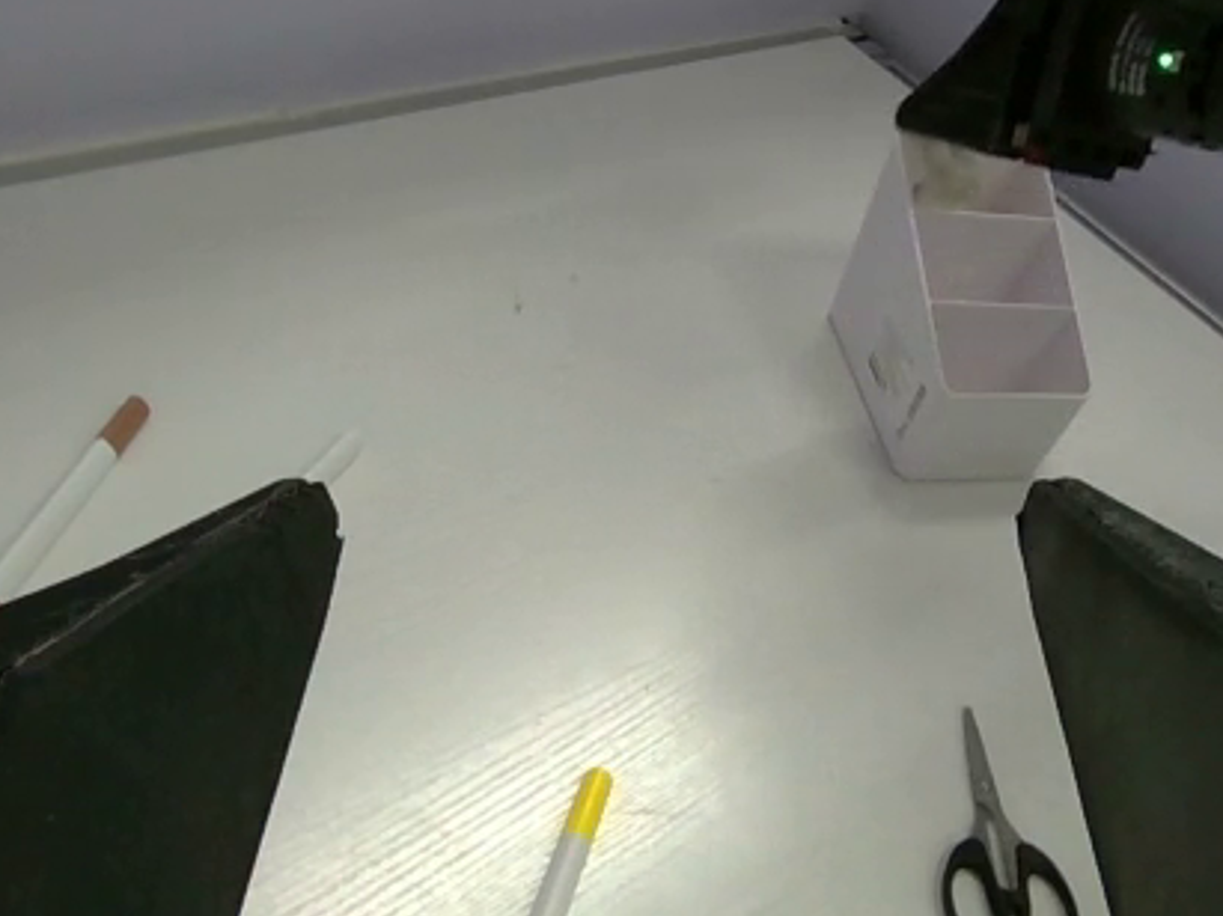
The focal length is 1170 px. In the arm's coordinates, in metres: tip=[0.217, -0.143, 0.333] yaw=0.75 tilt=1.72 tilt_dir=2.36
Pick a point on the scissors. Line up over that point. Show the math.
Scissors: at (1004, 893)
Going straight down, the gripper lands: below the picture
Offset right in the picture ≈ 0.211 m
Offset up in the picture ≈ 0.112 m
Picture right, in the arm's axes = (cos(yaw), sin(yaw)) = (cos(0.75), sin(0.75)) = (0.732, 0.682)
Picture up, in the arm's axes = (-sin(yaw), cos(yaw)) = (-0.682, 0.732)
Move = offset right × picture right + offset up × picture up = 0.211 × (0.732, 0.682) + 0.112 × (-0.682, 0.732) = (0.078, 0.226) m
Target = tip + move = (0.217, -0.143) + (0.078, 0.226) = (0.295, 0.083) m
Distance to move = √(0.078² + 0.226²) = 0.239 m
Lined up before the move (within 0.02 m)? 0.239 ≥ 0.02, so no
